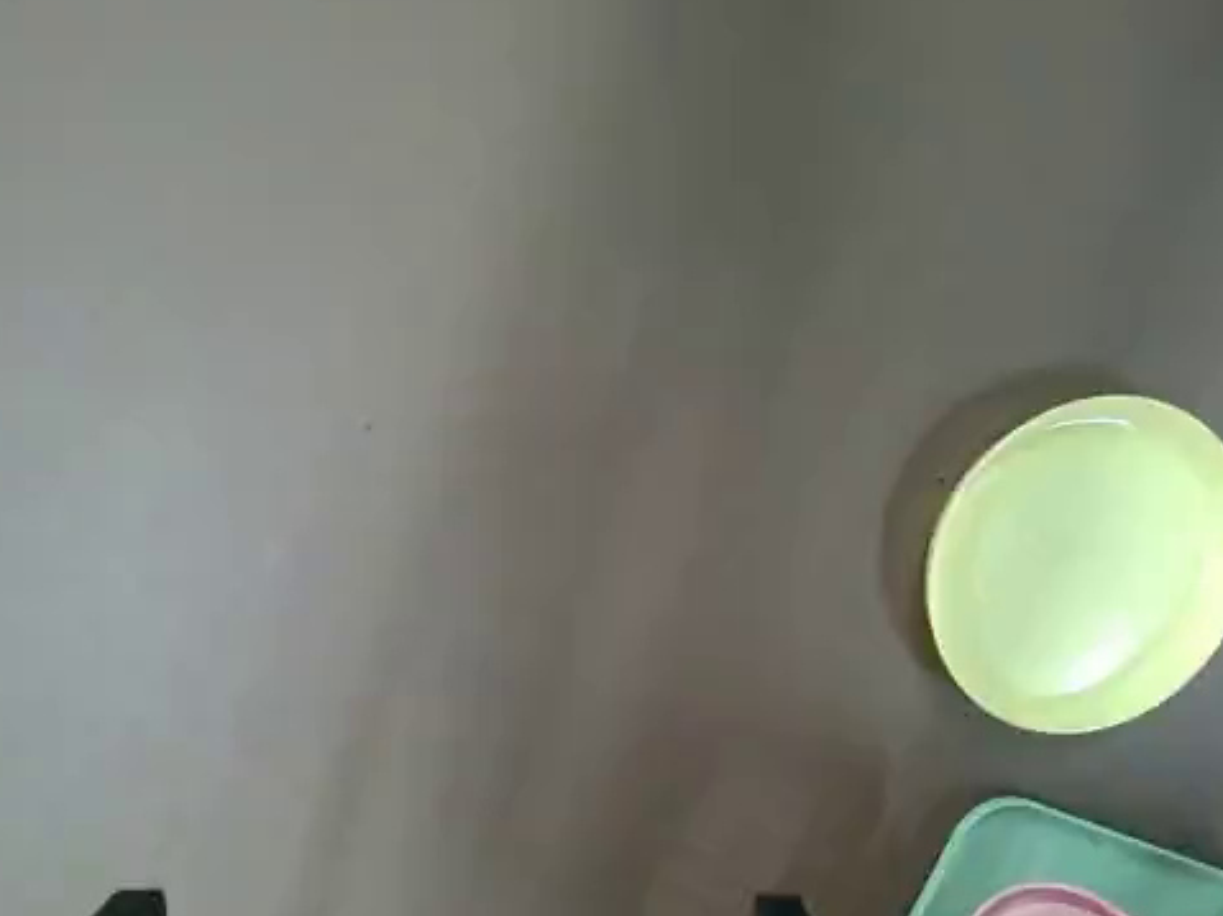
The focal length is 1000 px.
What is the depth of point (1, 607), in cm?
49.1
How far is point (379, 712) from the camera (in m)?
0.524
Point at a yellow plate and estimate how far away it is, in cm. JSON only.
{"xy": [1091, 548], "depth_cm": 54.0}
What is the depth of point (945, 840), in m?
0.577
